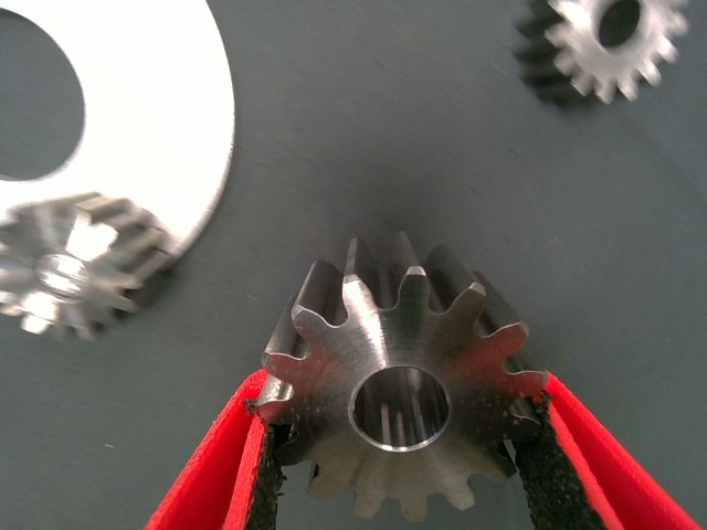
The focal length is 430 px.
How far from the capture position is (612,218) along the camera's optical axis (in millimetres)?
168

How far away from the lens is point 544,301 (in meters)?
0.177

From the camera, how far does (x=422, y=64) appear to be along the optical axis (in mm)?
146

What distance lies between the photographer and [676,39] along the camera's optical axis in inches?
5.84

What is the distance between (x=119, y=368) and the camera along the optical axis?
16.9 cm

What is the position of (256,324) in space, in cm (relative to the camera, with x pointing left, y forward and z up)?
(4.1, 16.8, -2.6)

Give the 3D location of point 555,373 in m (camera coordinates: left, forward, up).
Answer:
(-0.086, 0.186, -0.051)

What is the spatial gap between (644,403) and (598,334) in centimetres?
4.6

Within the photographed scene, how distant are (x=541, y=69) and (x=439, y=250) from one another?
85 millimetres

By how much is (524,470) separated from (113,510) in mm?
191

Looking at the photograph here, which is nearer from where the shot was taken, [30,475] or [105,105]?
[105,105]

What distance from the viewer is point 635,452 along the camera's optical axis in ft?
0.658

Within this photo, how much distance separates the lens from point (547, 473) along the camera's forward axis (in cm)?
7.2

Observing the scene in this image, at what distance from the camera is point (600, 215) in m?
0.167

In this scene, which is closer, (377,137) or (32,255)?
(32,255)

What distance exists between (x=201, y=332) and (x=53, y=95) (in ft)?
0.314

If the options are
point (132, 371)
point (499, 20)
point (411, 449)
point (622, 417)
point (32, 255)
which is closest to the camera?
point (411, 449)

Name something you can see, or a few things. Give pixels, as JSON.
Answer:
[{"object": "larger gear", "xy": [400, 391]}]
